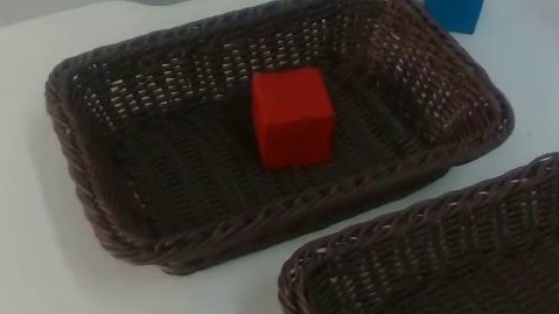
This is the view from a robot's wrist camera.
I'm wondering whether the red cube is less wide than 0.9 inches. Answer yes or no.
no

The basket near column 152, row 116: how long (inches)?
roughly 11.5 inches

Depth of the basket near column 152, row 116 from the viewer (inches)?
roughly 21.8 inches

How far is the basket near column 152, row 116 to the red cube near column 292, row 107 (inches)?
roughly 4.9 inches

